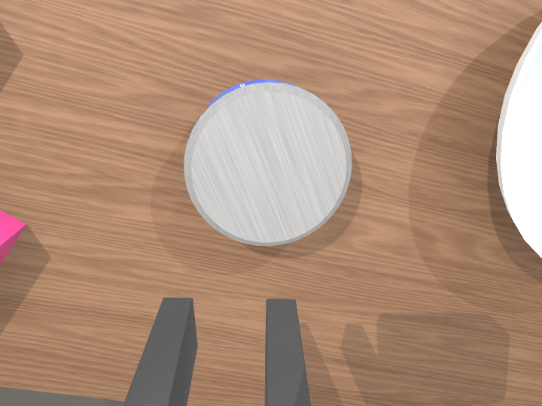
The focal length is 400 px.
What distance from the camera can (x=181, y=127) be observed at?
0.22 metres

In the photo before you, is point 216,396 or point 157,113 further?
point 216,396

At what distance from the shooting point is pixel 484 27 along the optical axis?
0.22 m

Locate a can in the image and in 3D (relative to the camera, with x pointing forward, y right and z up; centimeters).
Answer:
(267, 163), at (19.4, -0.2, 1.9)

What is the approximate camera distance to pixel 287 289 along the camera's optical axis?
0.26 m

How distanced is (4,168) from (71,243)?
0.06m

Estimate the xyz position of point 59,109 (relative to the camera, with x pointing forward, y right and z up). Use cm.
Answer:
(21.0, -11.2, 5.0)

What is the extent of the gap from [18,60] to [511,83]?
0.799ft

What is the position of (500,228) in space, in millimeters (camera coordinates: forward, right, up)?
(261, 151, -17)

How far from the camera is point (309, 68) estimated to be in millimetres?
215

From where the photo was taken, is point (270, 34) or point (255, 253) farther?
point (255, 253)

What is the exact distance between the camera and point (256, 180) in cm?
19.7

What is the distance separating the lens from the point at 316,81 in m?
0.22

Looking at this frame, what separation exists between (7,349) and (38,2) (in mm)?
211

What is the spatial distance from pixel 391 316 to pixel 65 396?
1170 mm

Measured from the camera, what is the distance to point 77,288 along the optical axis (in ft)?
0.81

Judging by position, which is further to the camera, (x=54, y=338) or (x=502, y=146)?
(x=54, y=338)

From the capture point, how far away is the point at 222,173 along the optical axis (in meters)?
0.19
